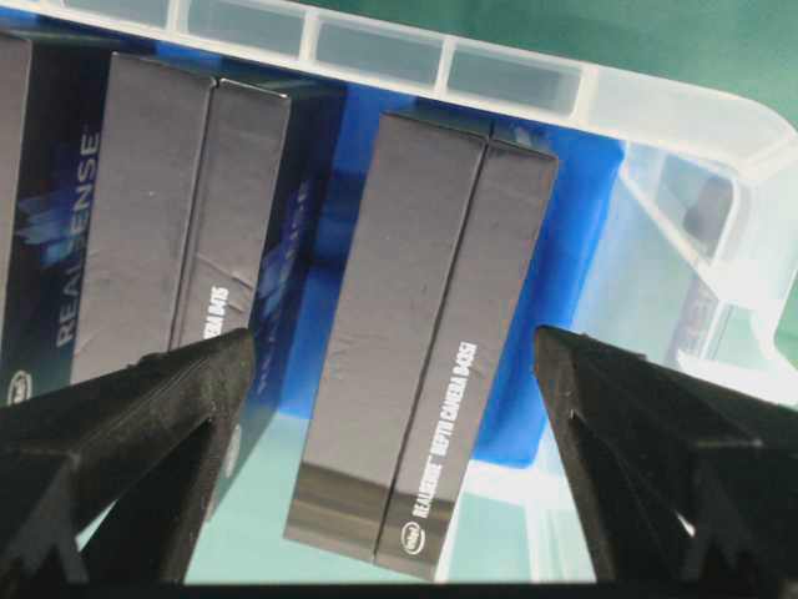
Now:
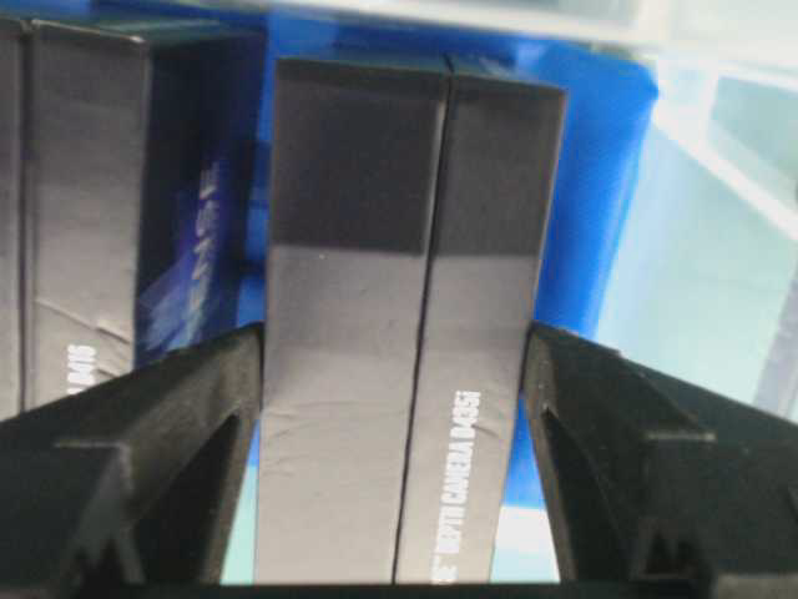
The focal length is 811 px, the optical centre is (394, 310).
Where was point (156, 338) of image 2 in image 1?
[264, 292]
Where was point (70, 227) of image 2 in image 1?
[224, 209]
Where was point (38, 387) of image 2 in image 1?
[187, 314]
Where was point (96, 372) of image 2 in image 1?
[227, 307]
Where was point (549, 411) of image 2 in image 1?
on the gripper
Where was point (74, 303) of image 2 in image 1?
[219, 260]
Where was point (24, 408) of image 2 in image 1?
[175, 329]
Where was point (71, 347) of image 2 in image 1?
[214, 288]
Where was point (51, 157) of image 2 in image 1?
[219, 164]
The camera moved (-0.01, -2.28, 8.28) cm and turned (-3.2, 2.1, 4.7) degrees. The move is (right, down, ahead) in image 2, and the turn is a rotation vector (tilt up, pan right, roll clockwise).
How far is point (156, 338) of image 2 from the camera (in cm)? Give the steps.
Match in image 1: (264, 292)
Lens distortion: small
Corrected for the turn = (264, 292) rotated by (3.2, -2.1, -4.7) degrees = (230, 258)
Shift in y = 258 − 338 = -80 px
Pixels from centre = 258 − 310 = -52 px
Depth = (focal length × move down − pixels from centre × move ahead) / shift = (811 × (-2.28) − (-52) × 8.28) / (-80) = (-1849.08 − (-430.56)) / (-80) = -1418.52 / (-80) = 17.7 cm
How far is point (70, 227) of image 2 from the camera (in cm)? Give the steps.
Match in image 1: (224, 209)
Lens distortion: small
Corrected for the turn = (224, 209) rotated by (3.2, -2.1, -4.7) degrees = (181, 177)
Shift in x = 181 − 70 = 111 px
Pixels from centre = 181 − 394 = -213 px
Depth = (focal length × move right − pixels from centre × move ahead) / shift = (811 × (-0.01) − (-213) × 8.28) / 111 = (-8.11 − (-1763.64)) / 111 = 1755.53 / 111 = 15.8 cm
